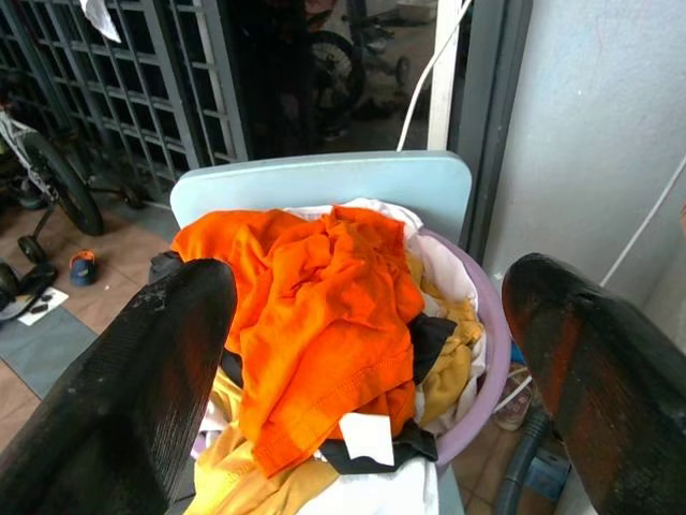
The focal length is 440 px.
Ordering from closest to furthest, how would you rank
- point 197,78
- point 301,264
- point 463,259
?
point 301,264 < point 463,259 < point 197,78

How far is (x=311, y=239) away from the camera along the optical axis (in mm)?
353

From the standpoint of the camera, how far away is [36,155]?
1454 mm

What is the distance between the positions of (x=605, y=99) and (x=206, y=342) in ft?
2.77

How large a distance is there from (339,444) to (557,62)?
743mm

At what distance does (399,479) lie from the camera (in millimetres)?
282

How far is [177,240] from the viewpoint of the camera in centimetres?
42.9

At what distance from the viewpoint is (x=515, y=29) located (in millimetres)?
716

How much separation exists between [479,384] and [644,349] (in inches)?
13.22

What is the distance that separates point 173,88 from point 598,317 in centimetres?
140.4

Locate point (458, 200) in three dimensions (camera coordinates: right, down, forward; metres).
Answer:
(0.142, -0.070, 0.557)

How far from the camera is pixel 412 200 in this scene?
0.55 metres

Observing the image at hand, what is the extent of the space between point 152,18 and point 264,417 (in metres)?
1.23

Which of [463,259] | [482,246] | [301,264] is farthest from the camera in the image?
[482,246]

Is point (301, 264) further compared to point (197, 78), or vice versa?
point (197, 78)

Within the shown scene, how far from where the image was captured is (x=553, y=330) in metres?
0.08

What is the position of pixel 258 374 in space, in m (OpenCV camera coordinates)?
(-0.060, 0.082, 0.300)

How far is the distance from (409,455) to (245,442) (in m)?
0.11

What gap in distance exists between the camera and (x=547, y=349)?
0.08 metres

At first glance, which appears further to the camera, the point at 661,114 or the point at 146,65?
the point at 146,65

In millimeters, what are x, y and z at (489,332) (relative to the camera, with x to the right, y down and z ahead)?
(132, 71, 405)

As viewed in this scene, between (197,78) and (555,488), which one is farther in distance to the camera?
(197,78)

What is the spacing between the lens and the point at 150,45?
1.29 metres
